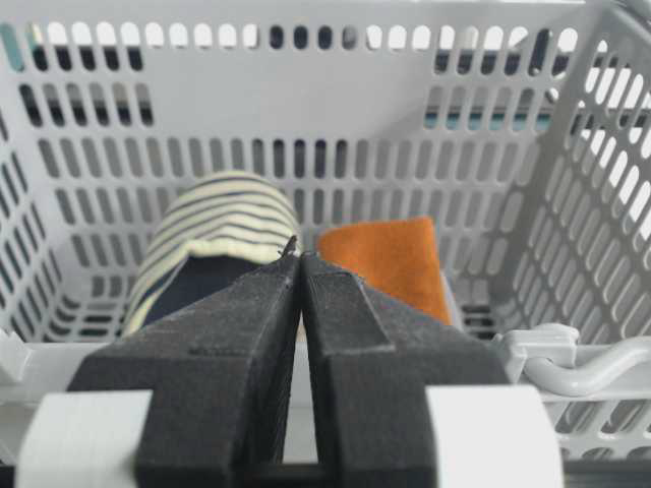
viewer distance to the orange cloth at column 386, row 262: 427 mm.
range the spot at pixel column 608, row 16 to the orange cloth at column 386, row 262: 206 mm.
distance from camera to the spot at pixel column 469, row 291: 554 mm.
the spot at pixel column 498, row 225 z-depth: 527 mm.
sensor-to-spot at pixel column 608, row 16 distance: 397 mm.
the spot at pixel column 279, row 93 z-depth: 454 mm.
